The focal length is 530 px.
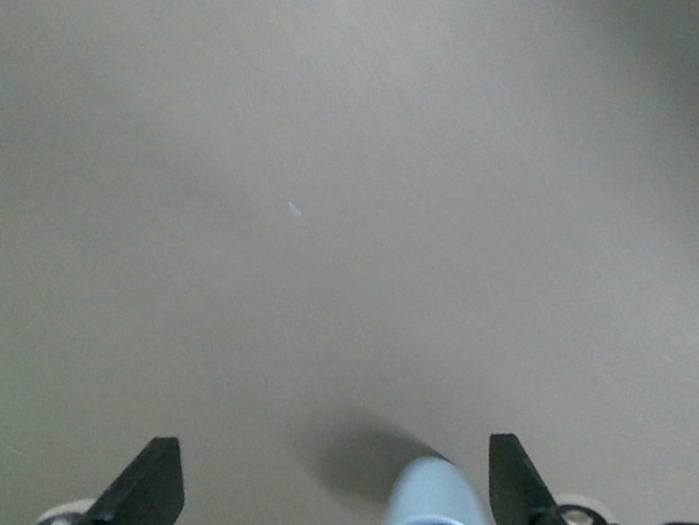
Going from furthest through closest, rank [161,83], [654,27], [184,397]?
[184,397] > [161,83] > [654,27]

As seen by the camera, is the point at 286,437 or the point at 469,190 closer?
the point at 469,190

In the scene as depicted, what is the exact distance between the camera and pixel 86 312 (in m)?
0.47

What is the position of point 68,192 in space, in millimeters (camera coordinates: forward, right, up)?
(455, -237, 59)

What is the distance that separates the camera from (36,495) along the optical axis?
496mm

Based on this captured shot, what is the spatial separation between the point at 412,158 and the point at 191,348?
0.24 metres

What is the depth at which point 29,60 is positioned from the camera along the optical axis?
0.45m

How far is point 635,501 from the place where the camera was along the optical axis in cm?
41.9

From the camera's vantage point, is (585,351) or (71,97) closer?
(585,351)

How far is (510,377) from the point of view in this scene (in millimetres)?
421

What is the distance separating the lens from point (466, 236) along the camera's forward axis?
16.23 inches

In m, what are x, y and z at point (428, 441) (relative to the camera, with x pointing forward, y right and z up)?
(0.438, 0.066, -0.150)

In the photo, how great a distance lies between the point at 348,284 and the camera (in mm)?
431

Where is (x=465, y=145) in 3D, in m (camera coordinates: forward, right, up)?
(0.403, 0.089, 0.090)

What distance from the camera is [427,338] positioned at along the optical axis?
0.43 meters

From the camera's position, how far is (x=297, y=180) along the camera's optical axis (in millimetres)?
426

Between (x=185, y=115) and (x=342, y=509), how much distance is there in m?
0.36

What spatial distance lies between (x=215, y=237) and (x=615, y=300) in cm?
32.4

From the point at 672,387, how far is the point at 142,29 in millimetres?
509

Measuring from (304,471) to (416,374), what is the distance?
0.431 ft

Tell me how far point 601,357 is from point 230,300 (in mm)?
305

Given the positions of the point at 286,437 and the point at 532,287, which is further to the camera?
the point at 286,437

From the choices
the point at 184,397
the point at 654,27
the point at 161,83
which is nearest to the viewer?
the point at 654,27
